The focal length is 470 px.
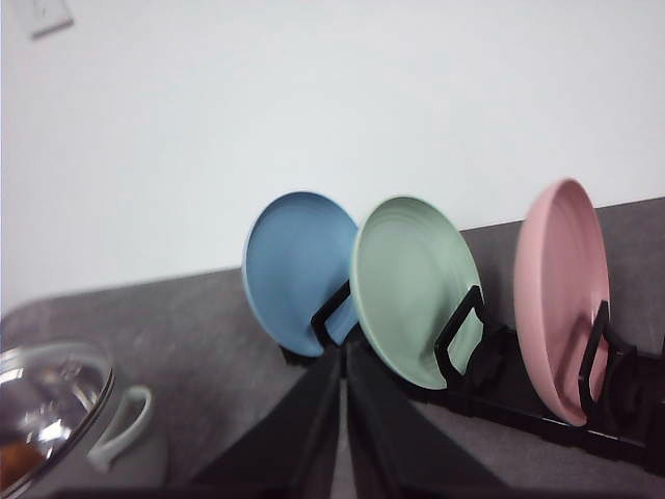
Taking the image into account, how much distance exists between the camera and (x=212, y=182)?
0.826m

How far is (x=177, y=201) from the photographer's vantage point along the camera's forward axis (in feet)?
2.811

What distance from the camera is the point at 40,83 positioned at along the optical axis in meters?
0.800

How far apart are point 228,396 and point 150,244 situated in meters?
0.452

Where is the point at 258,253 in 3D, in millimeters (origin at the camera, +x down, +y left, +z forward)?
(6, 94, 528)

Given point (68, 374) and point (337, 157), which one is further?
point (337, 157)

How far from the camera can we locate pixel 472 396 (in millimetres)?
444

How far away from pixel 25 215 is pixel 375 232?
2.617 ft

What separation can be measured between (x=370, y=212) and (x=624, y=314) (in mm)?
305

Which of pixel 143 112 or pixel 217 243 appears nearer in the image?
pixel 143 112

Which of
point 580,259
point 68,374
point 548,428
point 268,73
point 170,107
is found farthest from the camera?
point 170,107

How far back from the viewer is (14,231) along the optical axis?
0.948m

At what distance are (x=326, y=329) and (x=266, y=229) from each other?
136 mm

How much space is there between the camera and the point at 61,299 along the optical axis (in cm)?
98.6

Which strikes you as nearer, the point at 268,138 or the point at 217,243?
the point at 268,138

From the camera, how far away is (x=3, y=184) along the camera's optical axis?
0.899 m

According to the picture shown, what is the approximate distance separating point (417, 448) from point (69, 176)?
0.962m

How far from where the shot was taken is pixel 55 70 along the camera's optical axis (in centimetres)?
78.6

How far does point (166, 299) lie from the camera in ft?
2.792

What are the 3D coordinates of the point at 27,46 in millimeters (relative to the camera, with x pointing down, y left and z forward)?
(-334, 520, 776)

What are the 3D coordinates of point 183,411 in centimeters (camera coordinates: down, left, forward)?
(19.7, 19.1, 57.0)

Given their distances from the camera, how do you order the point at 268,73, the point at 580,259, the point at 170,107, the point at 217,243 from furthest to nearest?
the point at 217,243, the point at 170,107, the point at 268,73, the point at 580,259

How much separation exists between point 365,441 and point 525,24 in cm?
67.6
